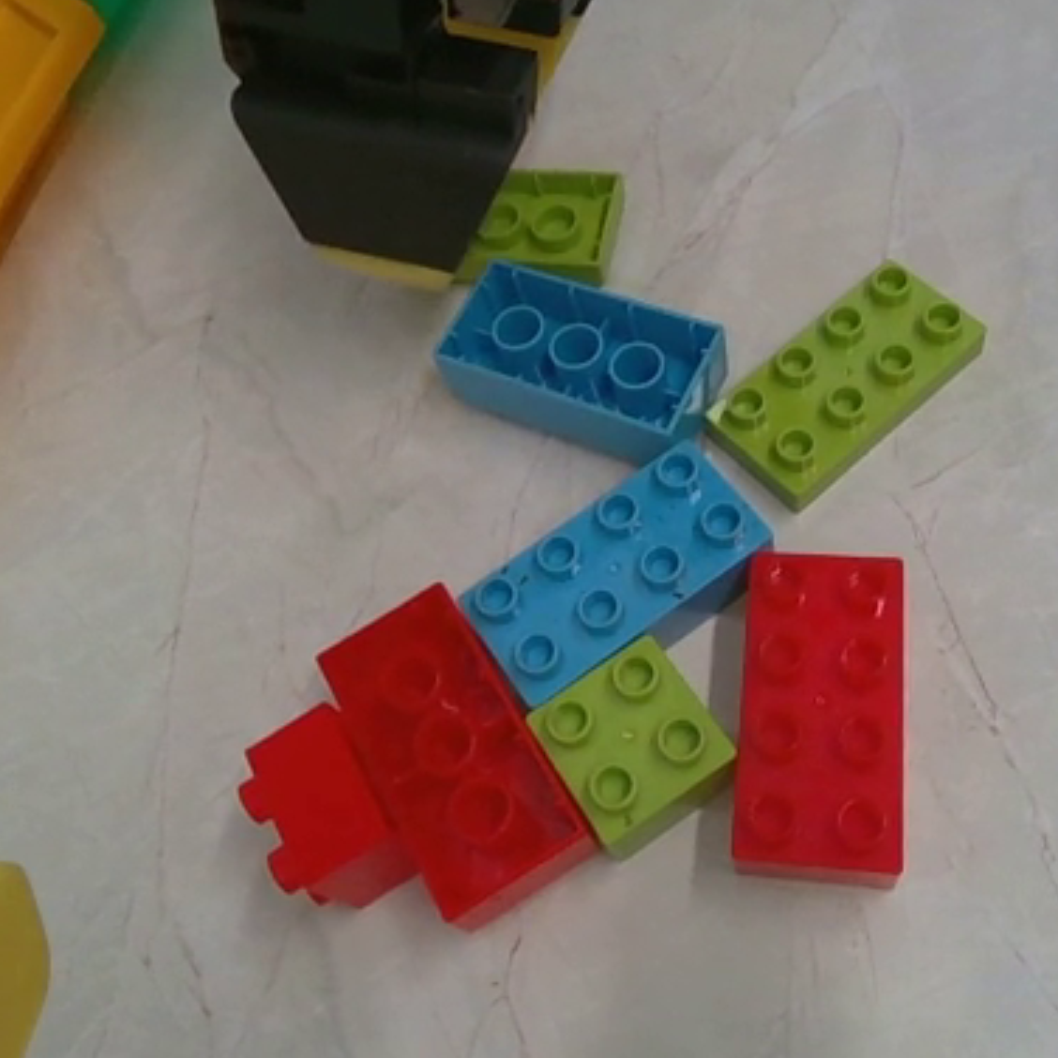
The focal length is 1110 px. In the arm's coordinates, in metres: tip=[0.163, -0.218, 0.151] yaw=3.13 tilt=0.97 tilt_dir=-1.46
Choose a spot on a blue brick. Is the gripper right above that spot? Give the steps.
Blue brick: pixel (609, 372)
Going straight down, the gripper lands at: (721, 1029)
Gap right in the picture ≈ -0.016 m
Gap up in the picture ≈ 0.142 m
Picture right, in the arm's axes = (cos(yaw), sin(yaw)) = (cos(3.13), sin(3.13)) = (-1.000, 0.012)
Picture up, in the arm's axes = (-sin(yaw), cos(yaw)) = (-0.012, -1.000)
Move = gap right × picture right + gap up × picture up = -0.016 × (-1.000, 0.012) + 0.142 × (-0.012, -1.000) = (0.014, -0.142) m
Target = tip + move = (0.163, -0.218) + (0.014, -0.142) = (0.177, -0.360) m
Distance to move = √(0.014² + (-0.142)²) = 0.143 m
Lined up (within 0.02 m)? 0.143 ≥ 0.02, so no
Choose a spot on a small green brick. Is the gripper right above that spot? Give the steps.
Small green brick: pixel (890, 344)
Going straight down, the gripper lands at: (721, 1029)
Gap right in the picture ≈ 0.051 m
Gap up in the picture ≈ 0.143 m
Picture right, in the arm's axes = (cos(yaw), sin(yaw)) = (cos(3.13), sin(3.13)) = (-1.000, 0.012)
Picture up, in the arm's axes = (-sin(yaw), cos(yaw)) = (-0.012, -1.000)
Move = gap right × picture right + gap up × picture up = 0.051 × (-1.000, 0.012) + 0.143 × (-0.012, -1.000) = (-0.053, -0.142) m
Target = tip + move = (0.163, -0.218) + (-0.053, -0.142) = (0.110, -0.360) m
Distance to move = √((-0.053)² + (-0.142)²) = 0.152 m
Lined up (within 0.02 m)? 0.152 ≥ 0.02, so no
